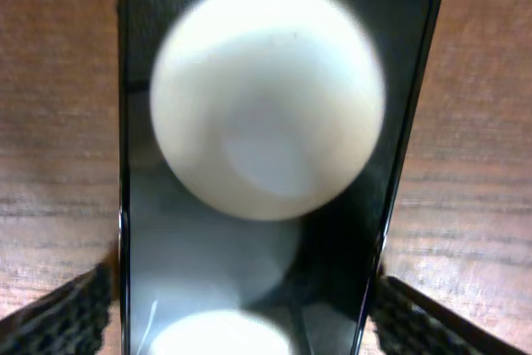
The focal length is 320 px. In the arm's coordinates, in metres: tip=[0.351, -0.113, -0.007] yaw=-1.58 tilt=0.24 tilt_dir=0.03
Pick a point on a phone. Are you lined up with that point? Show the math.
Phone: pixel (202, 256)
Going straight down, the gripper lands at: (244, 290)
Gap right in the picture ≈ -0.012 m
Gap up in the picture ≈ 0.011 m
Picture right, in the arm's axes = (cos(yaw), sin(yaw)) = (cos(-1.58), sin(-1.58)) = (-0.009, -1.000)
Picture up, in the arm's axes = (-sin(yaw), cos(yaw)) = (1.000, -0.009)
Move = gap right · picture right + gap up · picture up = -0.012 · (-0.009, -1.000) + 0.011 · (1.000, -0.009) = (0.011, 0.012) m
Target = tip + move = (0.351, -0.113) + (0.011, 0.012) = (0.362, -0.101) m
Distance to move = √(0.011² + 0.012²) = 0.016 m
Lined up (within 0.02 m)? 0.016 < 0.02, so yes
